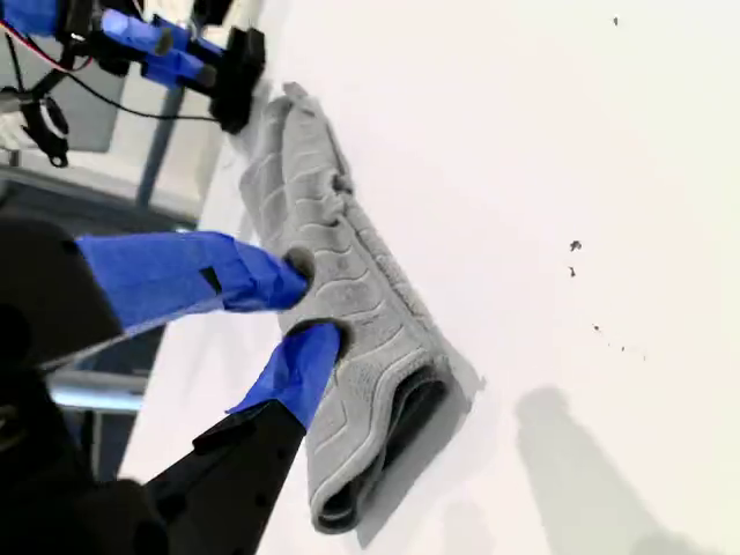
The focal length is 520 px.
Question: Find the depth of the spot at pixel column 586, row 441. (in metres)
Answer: Estimated at 0.163 metres.

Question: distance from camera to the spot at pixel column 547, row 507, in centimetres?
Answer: 16.9 centimetres or so.

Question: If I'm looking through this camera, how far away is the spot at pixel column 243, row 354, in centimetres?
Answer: Maybe 48.4 centimetres.

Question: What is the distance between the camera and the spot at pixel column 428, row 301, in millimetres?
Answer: Around 250 millimetres.

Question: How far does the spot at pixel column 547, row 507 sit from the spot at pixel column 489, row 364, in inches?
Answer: Approximately 2.2 inches.

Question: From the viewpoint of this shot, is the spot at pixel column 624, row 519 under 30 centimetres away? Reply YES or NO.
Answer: YES

